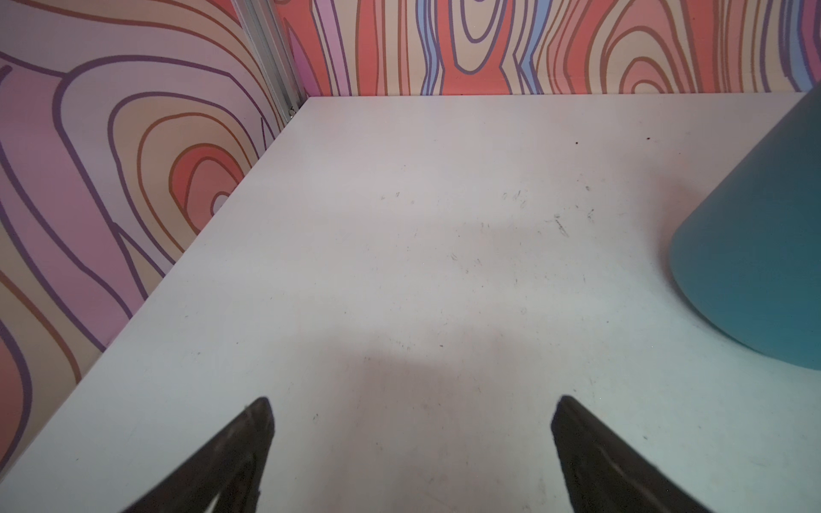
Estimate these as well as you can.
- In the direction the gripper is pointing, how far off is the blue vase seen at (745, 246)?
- 6.4 centimeters or so.
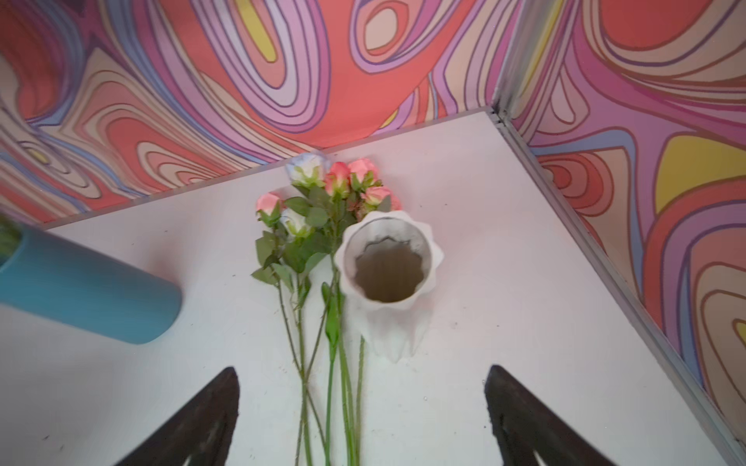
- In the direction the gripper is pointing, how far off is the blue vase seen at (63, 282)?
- 17.8 centimeters or so.
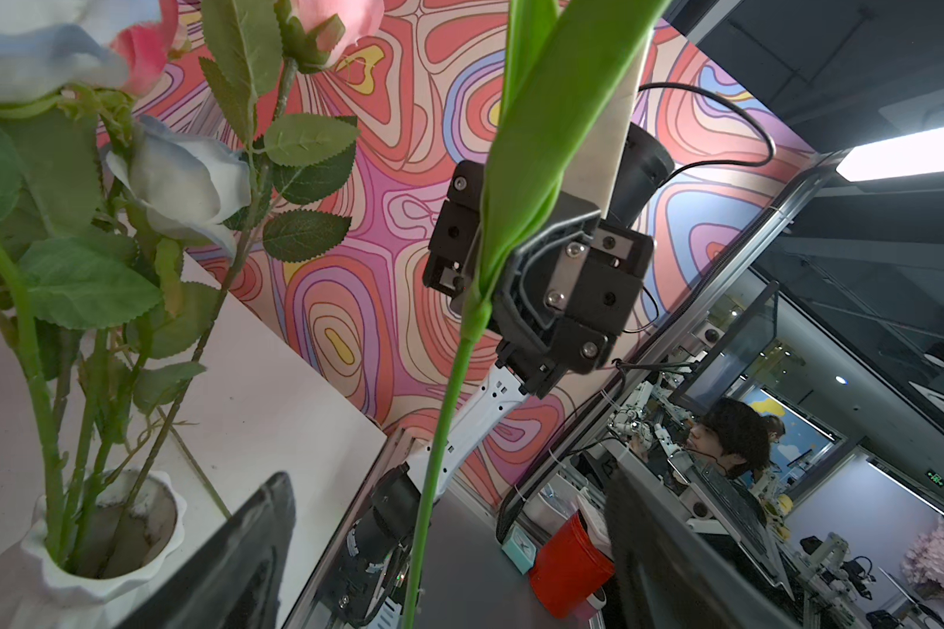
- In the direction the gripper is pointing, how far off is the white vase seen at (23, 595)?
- 4.0 centimeters or so.
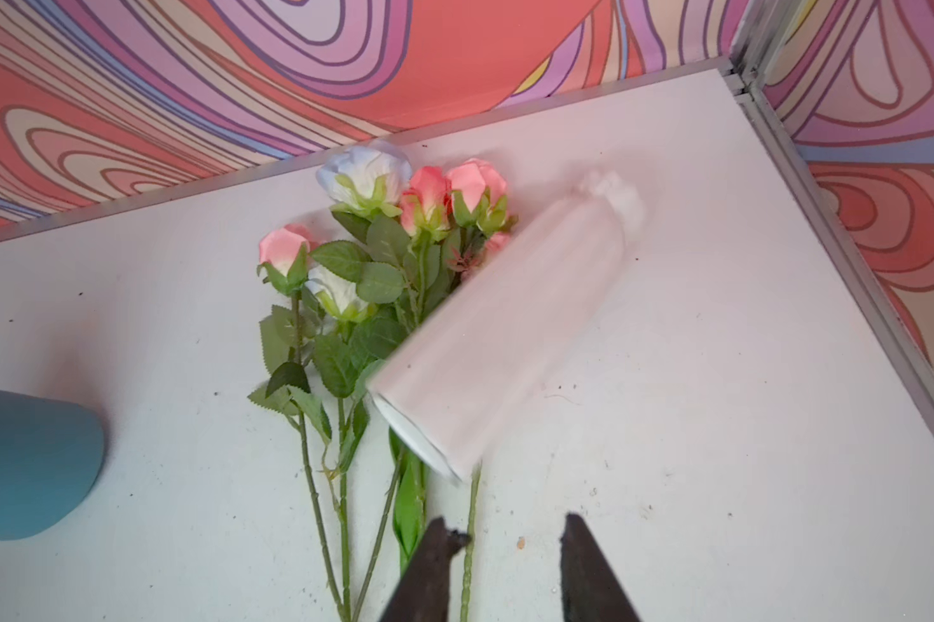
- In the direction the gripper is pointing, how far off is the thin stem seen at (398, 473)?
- 17.3 centimeters or so.
